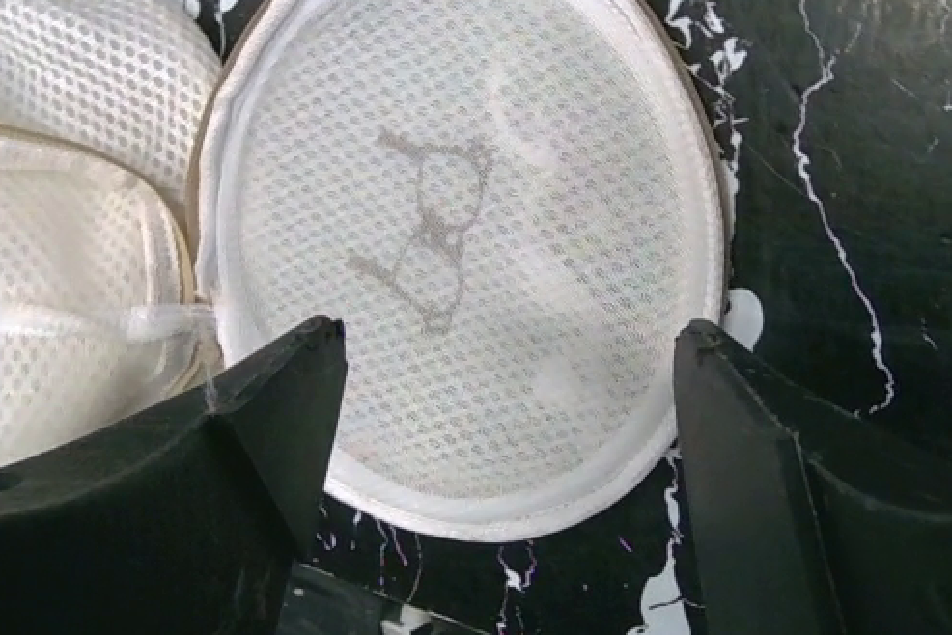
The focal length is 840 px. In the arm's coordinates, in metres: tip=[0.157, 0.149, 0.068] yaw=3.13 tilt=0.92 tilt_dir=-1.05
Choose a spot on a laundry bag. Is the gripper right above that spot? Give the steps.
Laundry bag: at (43, 220)
Going straight down, the gripper lands at: (651, 287)
Offset right in the image ≈ -0.167 m
Offset up in the image ≈ 0.012 m
Image right, in the arm's axes = (cos(yaw), sin(yaw)) = (cos(3.13), sin(3.13)) = (-1.000, 0.012)
Image up, in the arm's axes = (-sin(yaw), cos(yaw)) = (-0.012, -1.000)
Move = offset right × image right + offset up × image up = -0.167 × (-1.000, 0.012) + 0.012 × (-0.012, -1.000) = (0.167, -0.014) m
Goal = tip + move = (0.157, 0.149) + (0.167, -0.014) = (0.324, 0.135) m
Length of the move = √(0.167² + (-0.014)²) = 0.168 m
Lined up (within 0.02 m)? 0.168 ≥ 0.02, so no
